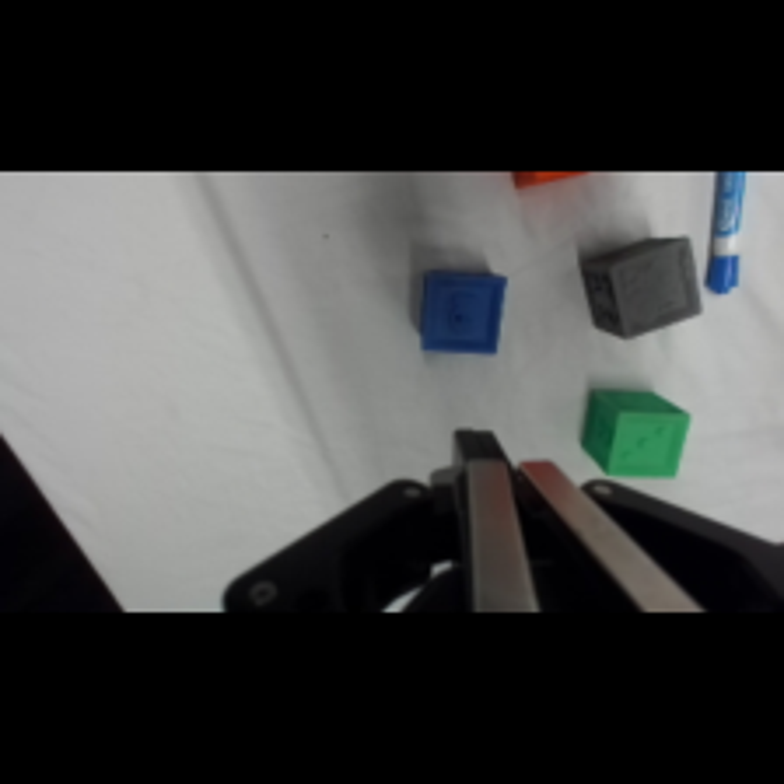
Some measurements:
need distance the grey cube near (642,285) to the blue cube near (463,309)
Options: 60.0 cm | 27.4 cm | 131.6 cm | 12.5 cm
12.5 cm
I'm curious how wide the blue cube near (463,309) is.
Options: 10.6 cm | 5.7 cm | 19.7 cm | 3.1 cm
5.7 cm
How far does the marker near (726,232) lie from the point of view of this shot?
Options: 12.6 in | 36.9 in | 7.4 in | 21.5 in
12.6 in
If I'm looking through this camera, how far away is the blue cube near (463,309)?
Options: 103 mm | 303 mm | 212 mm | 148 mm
303 mm
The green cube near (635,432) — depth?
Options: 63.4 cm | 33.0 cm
33.0 cm
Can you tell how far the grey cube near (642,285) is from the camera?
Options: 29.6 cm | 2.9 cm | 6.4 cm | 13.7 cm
29.6 cm
